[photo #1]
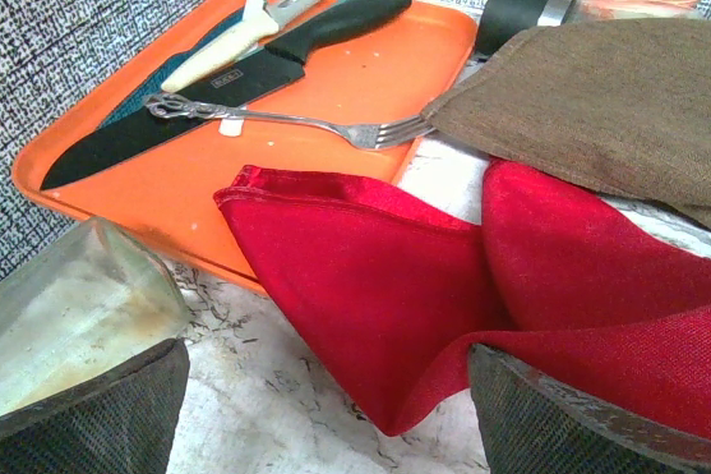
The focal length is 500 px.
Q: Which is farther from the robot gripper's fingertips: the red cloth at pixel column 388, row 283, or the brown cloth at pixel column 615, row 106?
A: the brown cloth
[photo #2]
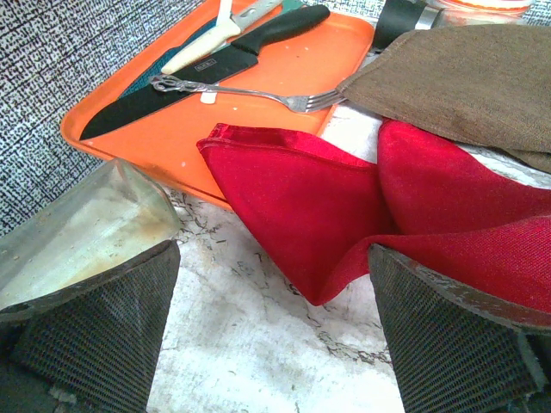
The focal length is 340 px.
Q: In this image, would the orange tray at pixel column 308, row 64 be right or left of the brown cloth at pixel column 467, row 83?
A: left
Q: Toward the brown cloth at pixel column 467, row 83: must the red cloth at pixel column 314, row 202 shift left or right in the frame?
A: right
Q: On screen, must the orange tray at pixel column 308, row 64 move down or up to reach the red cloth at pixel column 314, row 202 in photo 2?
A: down
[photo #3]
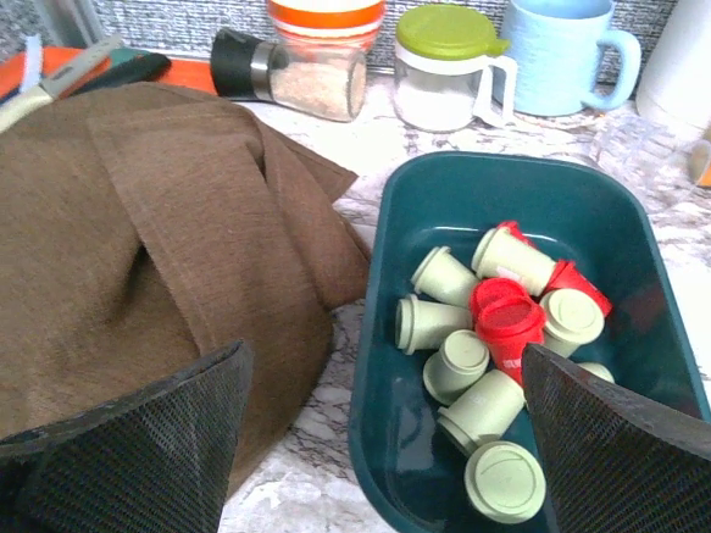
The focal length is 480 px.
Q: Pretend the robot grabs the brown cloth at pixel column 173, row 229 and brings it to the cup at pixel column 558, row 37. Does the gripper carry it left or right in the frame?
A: right
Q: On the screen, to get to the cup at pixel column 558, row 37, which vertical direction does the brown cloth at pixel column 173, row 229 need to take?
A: up
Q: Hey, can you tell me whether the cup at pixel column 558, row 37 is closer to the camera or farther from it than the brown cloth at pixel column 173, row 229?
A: farther
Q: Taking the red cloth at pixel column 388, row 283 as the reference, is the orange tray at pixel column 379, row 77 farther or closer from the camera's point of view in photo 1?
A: farther
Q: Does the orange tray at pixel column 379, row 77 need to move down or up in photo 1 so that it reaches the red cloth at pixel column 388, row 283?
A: down
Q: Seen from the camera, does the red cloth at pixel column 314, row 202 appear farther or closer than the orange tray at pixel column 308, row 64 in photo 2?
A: closer
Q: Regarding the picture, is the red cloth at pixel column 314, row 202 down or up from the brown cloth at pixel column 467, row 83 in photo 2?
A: down
